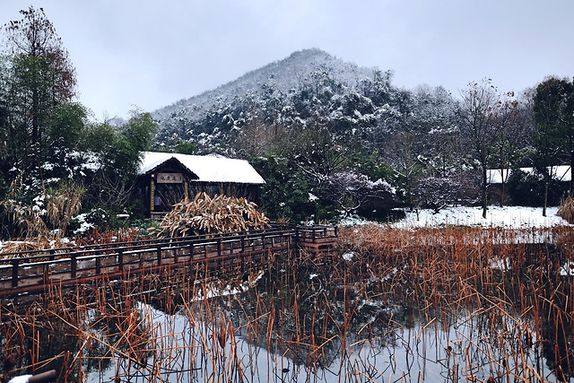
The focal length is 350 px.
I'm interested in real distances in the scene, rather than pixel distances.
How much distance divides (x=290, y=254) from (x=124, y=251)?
4.87m

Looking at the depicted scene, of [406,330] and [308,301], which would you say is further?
[308,301]

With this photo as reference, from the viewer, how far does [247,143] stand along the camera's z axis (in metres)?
32.6

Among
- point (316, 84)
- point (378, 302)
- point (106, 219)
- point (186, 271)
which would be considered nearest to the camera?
point (378, 302)

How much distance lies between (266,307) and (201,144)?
31.6m

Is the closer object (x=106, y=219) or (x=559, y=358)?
(x=559, y=358)

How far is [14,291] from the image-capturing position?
619cm

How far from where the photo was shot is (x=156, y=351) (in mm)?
3914

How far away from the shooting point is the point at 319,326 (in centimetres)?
600

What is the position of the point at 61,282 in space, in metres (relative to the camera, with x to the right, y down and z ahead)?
(-3.91, 1.59, 6.07)

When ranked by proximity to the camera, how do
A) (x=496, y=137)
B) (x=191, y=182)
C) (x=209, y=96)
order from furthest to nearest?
(x=209, y=96), (x=496, y=137), (x=191, y=182)

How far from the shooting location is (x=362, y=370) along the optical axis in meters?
4.45

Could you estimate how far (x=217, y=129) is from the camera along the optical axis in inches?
1596

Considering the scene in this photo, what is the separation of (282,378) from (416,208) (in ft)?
57.1

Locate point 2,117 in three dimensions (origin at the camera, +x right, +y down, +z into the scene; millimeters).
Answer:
(-11402, -2981, 14023)

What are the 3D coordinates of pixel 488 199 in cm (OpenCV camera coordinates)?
(1291, 52, 2245)

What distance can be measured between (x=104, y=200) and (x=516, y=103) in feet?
76.0

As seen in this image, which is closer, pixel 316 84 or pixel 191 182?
pixel 191 182

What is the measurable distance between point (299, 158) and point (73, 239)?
1284 centimetres

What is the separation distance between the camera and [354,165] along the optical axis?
20969mm

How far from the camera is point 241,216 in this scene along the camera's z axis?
494 inches

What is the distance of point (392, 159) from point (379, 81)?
20335 mm

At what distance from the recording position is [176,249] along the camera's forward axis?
342 inches
